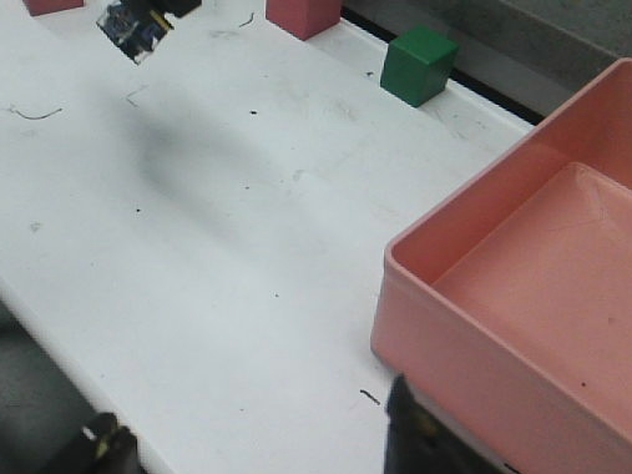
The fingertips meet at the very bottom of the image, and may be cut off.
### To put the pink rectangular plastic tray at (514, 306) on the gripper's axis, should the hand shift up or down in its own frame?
Down

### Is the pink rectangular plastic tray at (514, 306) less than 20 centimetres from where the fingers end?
No

